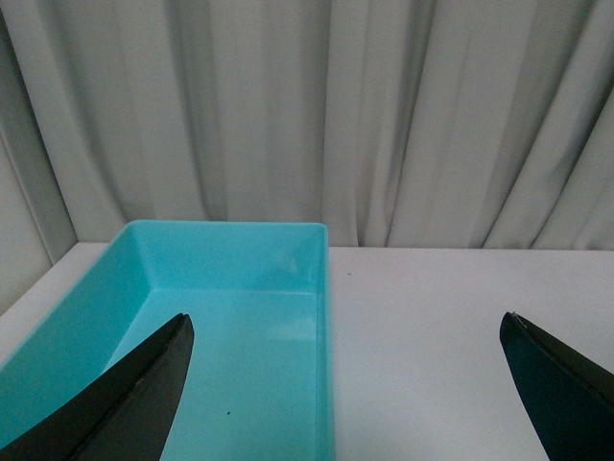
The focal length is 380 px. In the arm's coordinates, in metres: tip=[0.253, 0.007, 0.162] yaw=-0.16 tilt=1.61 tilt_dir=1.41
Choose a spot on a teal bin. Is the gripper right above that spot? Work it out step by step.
Teal bin: at (250, 280)
Going straight down, the gripper lands: below the picture
Offset right in the picture ~ -0.076 m
Offset up in the picture ~ 0.337 m
Picture right, in the arm's axes = (cos(yaw), sin(yaw)) = (cos(-0.16), sin(-0.16)) = (0.987, -0.159)
Picture up, in the arm's axes = (-sin(yaw), cos(yaw)) = (0.159, 0.987)
Move = offset right * picture right + offset up * picture up = -0.076 * (0.987, -0.159) + 0.337 * (0.159, 0.987) = (-0.021, 0.345) m
Goal = tip + move = (0.253, 0.007) + (-0.021, 0.345) = (0.232, 0.352) m
Distance to move = sqrt((-0.021)**2 + 0.345**2) = 0.346 m
Lined up (within 0.02 m)? 0.346 >= 0.02, so no
